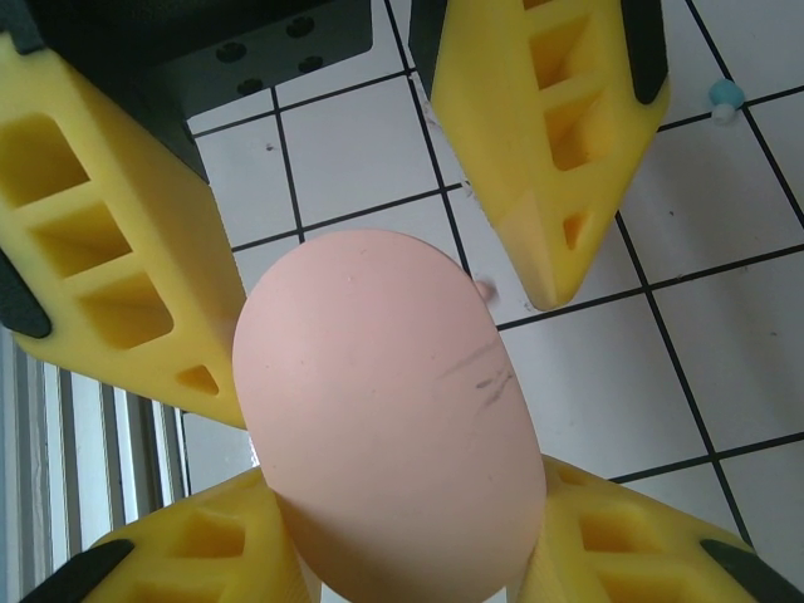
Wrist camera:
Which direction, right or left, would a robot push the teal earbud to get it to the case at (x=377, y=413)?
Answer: Left.
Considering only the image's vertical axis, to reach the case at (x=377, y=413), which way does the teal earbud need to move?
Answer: Down.
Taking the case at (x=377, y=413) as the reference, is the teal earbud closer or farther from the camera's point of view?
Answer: Farther.
